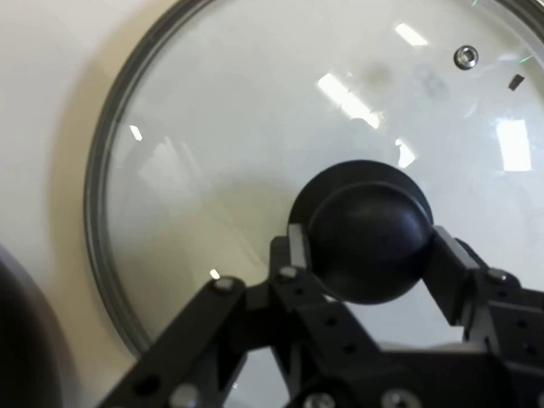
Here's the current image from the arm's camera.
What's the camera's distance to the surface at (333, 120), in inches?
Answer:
Approximately 8.0 inches.
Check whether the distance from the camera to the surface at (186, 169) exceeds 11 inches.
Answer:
No.
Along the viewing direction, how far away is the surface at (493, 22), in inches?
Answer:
Approximately 7.7 inches.
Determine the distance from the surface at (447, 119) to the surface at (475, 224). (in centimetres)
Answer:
Approximately 5.4 centimetres.
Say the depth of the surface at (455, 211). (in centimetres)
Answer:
Approximately 20.6 centimetres.
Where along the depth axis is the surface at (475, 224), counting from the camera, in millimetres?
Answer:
Approximately 206 millimetres.
